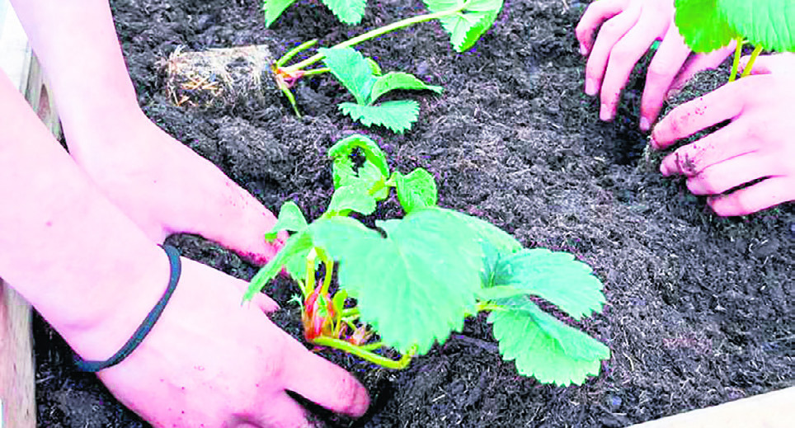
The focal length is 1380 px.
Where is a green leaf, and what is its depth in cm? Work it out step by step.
Pixel: (406, 274)
Opposite edges: (311, 226), (472, 308)
Apparent span = √((472 − 311)² + (308 − 226)²) = 181 px
True span ≈ 7.7 cm
Distance from the camera = focal length × true span / apparent span = 1380 × 7.7 / 181 = 58.7 cm
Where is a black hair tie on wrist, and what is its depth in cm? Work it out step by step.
Pixel: (143, 325)
Opposite edges: (97, 371), (181, 265)
Apparent span = √((181 − 97)² + (371 − 265)²) = 135 px
True span ≈ 6.5 cm
Distance from the camera = focal length × true span / apparent span = 1380 × 6.5 / 135 = 66.4 cm
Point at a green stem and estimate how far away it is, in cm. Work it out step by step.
Pixel: (378, 33)
Opposite edges: (284, 68), (468, 2)
Apparent span = √((468 − 284)² + (68 − 2)²) = 195 px
True span ≈ 12.7 cm
Distance from the camera = focal length × true span / apparent span = 1380 × 12.7 / 195 = 89.9 cm
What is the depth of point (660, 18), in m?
0.890
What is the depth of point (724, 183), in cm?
81.9
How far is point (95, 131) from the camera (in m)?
0.734
